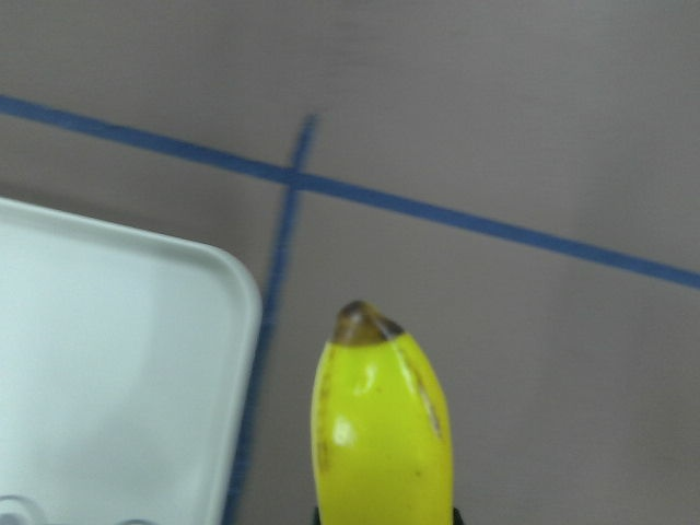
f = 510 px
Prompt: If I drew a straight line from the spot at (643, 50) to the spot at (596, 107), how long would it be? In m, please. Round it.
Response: 0.06

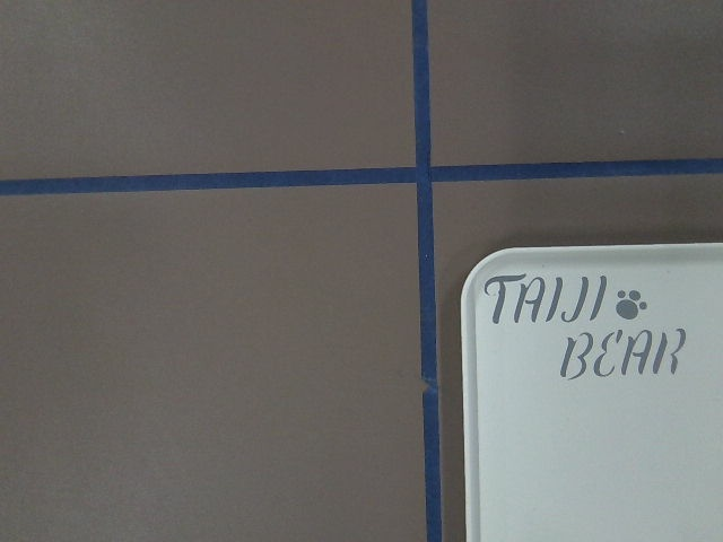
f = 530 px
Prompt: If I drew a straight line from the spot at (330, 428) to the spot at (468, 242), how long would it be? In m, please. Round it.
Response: 0.15

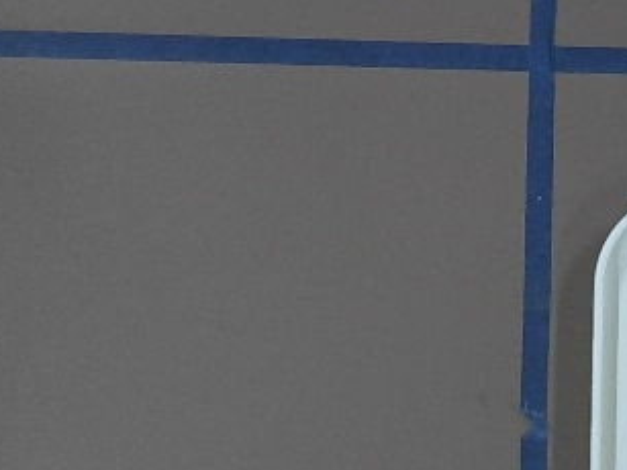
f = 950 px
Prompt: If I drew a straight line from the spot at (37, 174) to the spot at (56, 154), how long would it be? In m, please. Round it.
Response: 0.01

